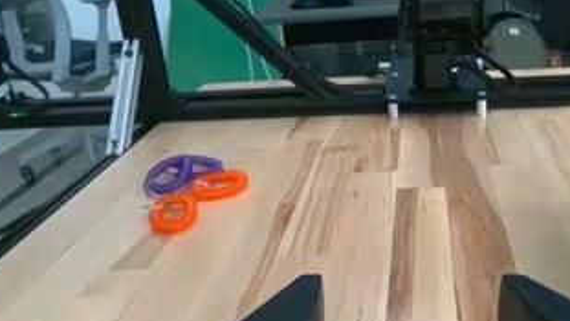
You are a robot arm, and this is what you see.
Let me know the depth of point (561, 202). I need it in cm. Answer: 47.5 centimetres
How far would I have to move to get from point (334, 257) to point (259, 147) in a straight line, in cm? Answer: 26.3 centimetres
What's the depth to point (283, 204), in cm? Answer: 53.8 centimetres
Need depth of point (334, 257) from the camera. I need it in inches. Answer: 17.4 inches
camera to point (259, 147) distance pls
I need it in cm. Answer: 68.2 centimetres
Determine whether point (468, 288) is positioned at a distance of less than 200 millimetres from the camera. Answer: nope
